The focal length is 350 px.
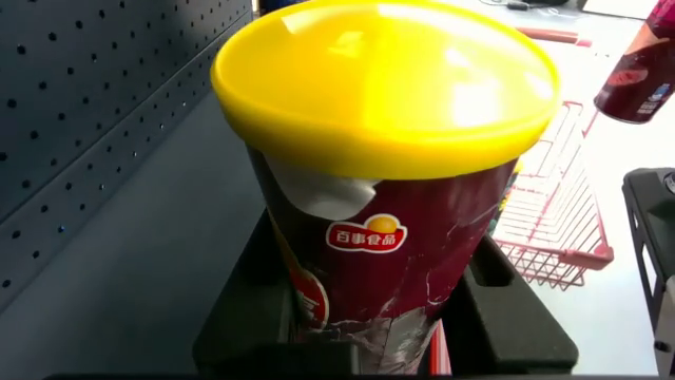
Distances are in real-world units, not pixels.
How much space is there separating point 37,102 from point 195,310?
0.183 m

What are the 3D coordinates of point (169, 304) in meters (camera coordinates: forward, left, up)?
(0.243, 0.121, -0.075)

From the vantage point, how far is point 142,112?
0.338 metres

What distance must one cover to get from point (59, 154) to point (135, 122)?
3.39 inches

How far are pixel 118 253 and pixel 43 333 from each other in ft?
0.219

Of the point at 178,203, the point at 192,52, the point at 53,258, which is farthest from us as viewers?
the point at 192,52

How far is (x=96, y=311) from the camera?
0.778ft

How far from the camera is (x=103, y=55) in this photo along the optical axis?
284 mm

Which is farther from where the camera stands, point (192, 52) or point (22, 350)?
point (192, 52)

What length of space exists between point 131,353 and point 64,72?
20.9 centimetres

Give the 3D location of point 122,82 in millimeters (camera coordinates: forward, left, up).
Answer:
(308, 196, 106)

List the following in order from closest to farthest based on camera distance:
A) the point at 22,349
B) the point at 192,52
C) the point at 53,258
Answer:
the point at 22,349 → the point at 53,258 → the point at 192,52

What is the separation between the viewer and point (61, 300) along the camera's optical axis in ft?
0.791

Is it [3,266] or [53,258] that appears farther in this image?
[53,258]

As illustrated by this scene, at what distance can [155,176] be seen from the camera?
1.116 feet

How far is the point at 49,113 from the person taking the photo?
245 millimetres

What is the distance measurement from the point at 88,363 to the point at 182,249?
93mm

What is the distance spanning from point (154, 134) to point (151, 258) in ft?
0.504

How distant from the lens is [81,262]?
26.3 centimetres

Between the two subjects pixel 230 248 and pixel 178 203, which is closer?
pixel 230 248

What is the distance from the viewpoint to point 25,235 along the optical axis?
0.240m

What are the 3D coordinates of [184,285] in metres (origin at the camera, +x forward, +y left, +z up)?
(0.253, 0.115, -0.064)

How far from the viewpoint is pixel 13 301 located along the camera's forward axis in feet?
0.779
